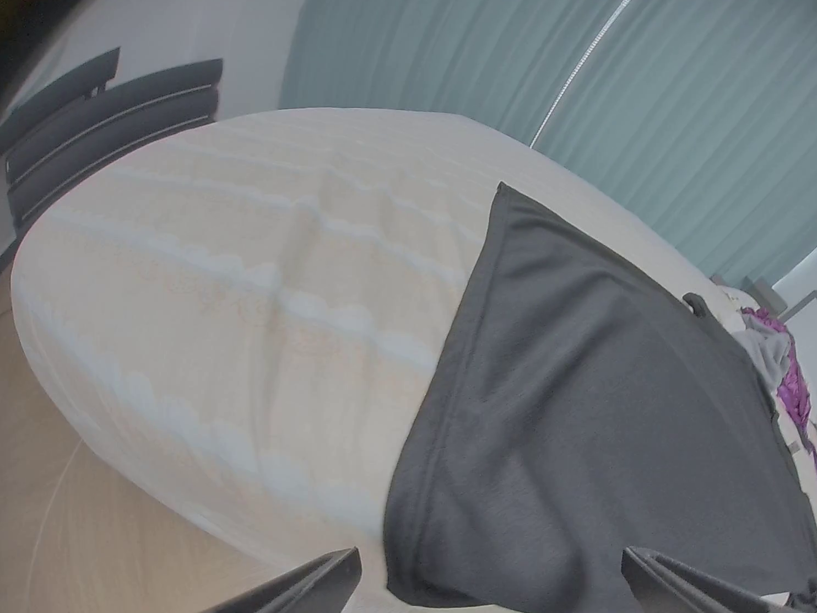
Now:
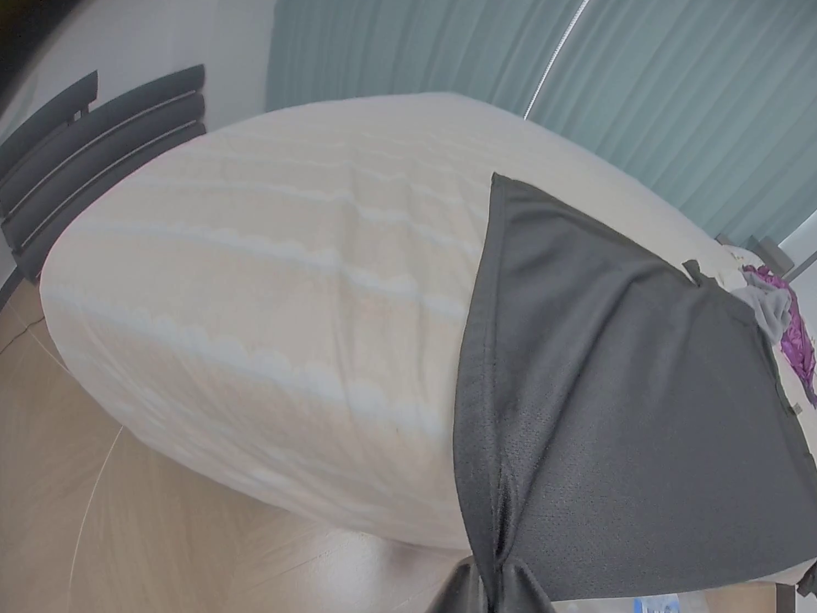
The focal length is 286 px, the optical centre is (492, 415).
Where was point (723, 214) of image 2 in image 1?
[718, 254]
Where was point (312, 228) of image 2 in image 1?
[259, 239]
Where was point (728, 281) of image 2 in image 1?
[728, 323]
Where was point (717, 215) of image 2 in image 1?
[711, 255]
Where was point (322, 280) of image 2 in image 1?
[252, 307]
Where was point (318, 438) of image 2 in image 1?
[237, 510]
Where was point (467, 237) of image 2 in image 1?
[448, 261]
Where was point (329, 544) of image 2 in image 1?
hidden
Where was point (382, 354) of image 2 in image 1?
[308, 415]
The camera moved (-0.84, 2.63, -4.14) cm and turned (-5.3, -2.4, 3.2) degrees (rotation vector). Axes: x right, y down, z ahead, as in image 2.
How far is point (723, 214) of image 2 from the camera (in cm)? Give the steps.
Same point in image 1: (718, 254)
Lens distortion: too large to triangulate
Depth by eye ≈ 119.3 cm
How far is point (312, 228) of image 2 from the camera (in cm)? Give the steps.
Same point in image 1: (259, 239)
Lens distortion: too large to triangulate
Depth by eye ≈ 15.7 cm
